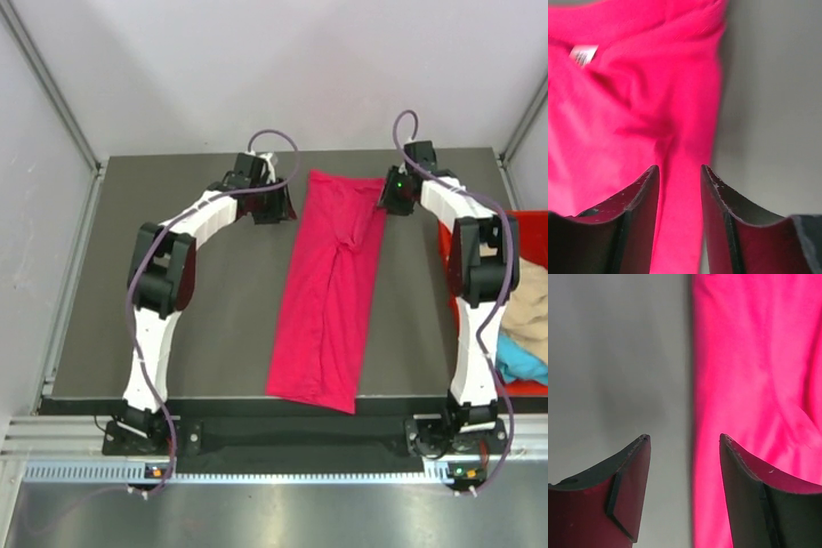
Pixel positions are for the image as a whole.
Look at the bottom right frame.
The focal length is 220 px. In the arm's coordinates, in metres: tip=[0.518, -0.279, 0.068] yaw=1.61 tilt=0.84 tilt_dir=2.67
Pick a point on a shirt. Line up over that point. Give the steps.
Shirt: pixel (765, 359)
Where the gripper would land: (664, 429)
Gap right in the picture: about 0.094 m
Gap up in the picture: about 0.055 m
Picture right, in the arm's axes = (cos(yaw), sin(yaw)) = (cos(1.61), sin(1.61)) = (-0.039, 0.999)
Picture up, in the arm's axes = (-sin(yaw), cos(yaw)) = (-0.999, -0.039)
Move = gap right * picture right + gap up * picture up = 0.094 * (-0.039, 0.999) + 0.055 * (-0.999, -0.039) = (-0.059, 0.092) m
New position = tip + move = (0.518, -0.279) + (-0.059, 0.092) = (0.459, -0.187) m
Length of the move = sqrt((-0.059)^2 + 0.092^2) = 0.109 m
Lined up already (within 0.02 m)? 0.109 >= 0.02, so no
